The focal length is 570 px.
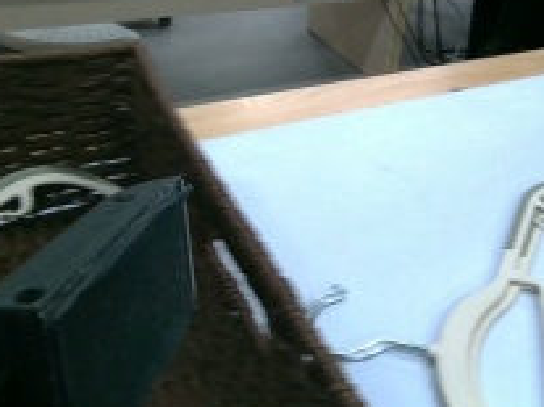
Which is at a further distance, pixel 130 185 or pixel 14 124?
pixel 130 185

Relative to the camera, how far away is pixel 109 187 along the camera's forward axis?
1.328 feet

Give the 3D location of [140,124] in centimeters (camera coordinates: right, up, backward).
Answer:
(-7.8, 4.9, -36.4)

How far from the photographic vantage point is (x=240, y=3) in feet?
5.058

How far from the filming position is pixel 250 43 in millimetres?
2144

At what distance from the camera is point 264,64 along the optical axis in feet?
6.596

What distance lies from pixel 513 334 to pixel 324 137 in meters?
0.245

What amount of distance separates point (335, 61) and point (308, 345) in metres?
1.966

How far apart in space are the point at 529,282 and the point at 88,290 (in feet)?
1.158

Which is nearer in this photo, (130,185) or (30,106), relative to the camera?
(30,106)

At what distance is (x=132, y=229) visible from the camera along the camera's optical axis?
84 millimetres

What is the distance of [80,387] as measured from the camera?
2.78 inches

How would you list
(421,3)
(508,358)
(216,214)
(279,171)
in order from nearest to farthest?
1. (216,214)
2. (508,358)
3. (279,171)
4. (421,3)

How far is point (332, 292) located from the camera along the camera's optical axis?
36.2 cm

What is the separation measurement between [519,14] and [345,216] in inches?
51.98

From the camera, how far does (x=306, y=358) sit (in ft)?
0.607

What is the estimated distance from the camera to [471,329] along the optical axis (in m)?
0.335

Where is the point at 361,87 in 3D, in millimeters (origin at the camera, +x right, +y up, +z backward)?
(101, 130, -627)

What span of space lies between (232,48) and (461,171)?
1750 millimetres

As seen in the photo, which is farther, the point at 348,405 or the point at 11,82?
the point at 11,82

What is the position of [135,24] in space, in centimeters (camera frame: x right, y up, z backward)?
(-49.5, 66.4, -217.8)

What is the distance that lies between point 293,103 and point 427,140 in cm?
15.2

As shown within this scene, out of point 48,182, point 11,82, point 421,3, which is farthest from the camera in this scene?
point 421,3
